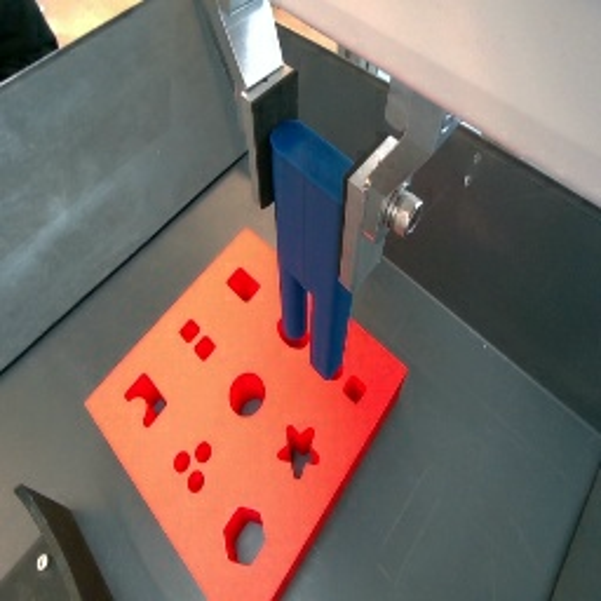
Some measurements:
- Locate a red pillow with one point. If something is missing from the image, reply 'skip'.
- skip
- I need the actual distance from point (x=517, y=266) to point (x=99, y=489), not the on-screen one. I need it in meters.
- 0.450 meters
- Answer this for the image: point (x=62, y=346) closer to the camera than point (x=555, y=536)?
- no
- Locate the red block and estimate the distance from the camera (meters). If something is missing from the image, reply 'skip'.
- (x=165, y=353), 0.377 meters
